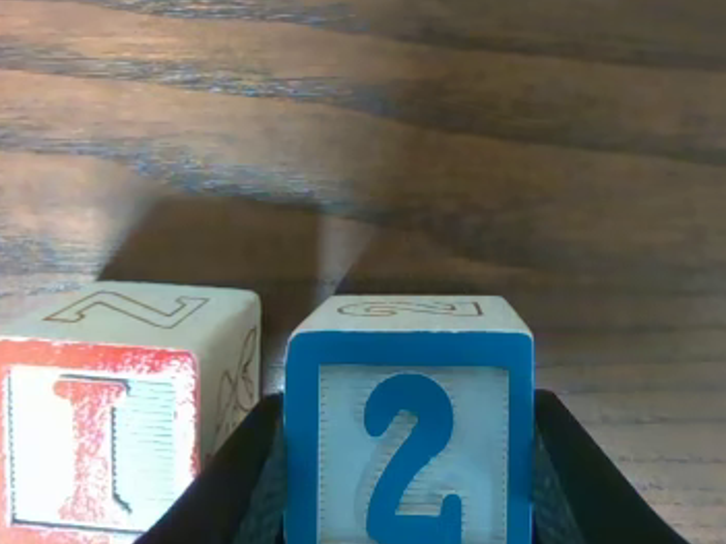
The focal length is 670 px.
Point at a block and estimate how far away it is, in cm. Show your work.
Location: (410, 379)
Edge pixels: (286, 435), (532, 435)
Size in pixels = 532 - 286 = 246 px
Actual size ≈ 2.9 cm
Distance = focal length × actual size / size in pixels = 670 × 2.9 / 246 = 7.9 cm
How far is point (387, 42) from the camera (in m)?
0.107
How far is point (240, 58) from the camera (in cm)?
10.9
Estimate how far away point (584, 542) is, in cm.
6.0
